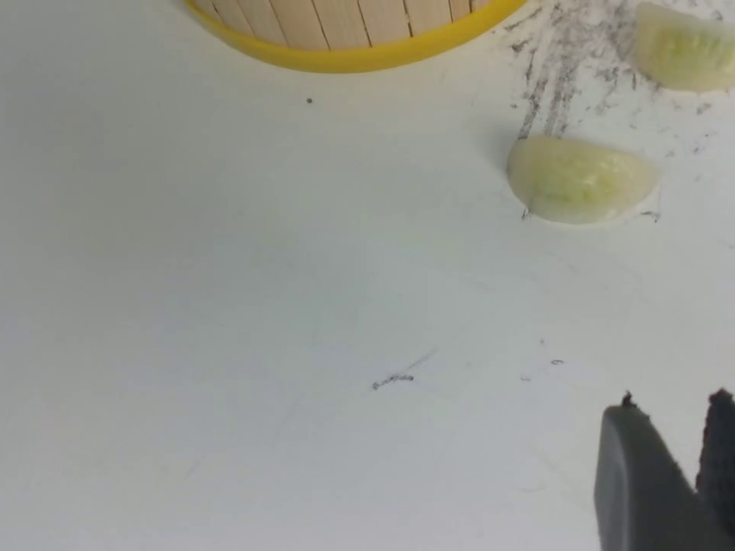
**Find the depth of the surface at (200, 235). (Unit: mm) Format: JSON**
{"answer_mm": 315}

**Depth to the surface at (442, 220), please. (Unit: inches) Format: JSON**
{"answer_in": 11.5}

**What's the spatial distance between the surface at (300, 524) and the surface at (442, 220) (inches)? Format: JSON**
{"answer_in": 5.2}

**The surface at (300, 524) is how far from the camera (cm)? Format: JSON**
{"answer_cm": 25.9}

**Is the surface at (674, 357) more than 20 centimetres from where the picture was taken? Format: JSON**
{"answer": true}

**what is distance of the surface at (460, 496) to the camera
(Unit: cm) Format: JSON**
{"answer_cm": 25.0}

